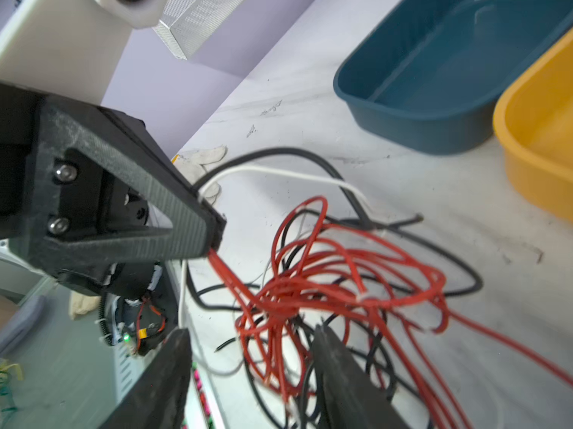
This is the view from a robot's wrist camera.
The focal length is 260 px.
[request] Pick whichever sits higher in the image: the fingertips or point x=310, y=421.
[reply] The fingertips are higher in the image.
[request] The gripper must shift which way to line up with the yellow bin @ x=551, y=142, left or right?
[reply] From what I can see, right.
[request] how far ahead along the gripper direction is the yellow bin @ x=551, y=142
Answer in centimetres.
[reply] Roughly 13.4 centimetres ahead of the tips.
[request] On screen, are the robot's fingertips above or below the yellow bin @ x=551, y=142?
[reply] In the image, the robot's fingertips are below the yellow bin @ x=551, y=142.
